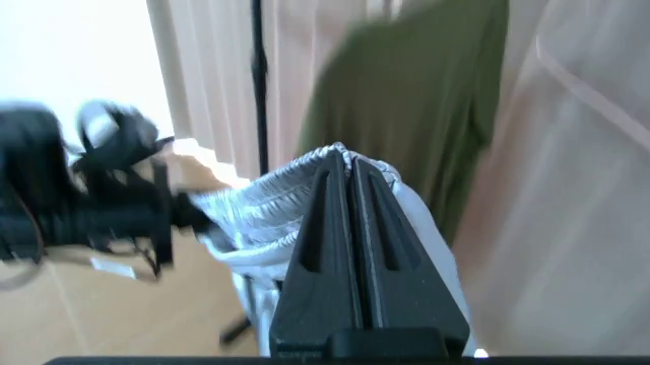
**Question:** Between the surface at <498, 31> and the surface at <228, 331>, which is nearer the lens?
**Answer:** surface at <498, 31>

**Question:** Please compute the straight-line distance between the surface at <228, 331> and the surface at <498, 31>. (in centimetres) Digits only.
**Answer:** 103.4

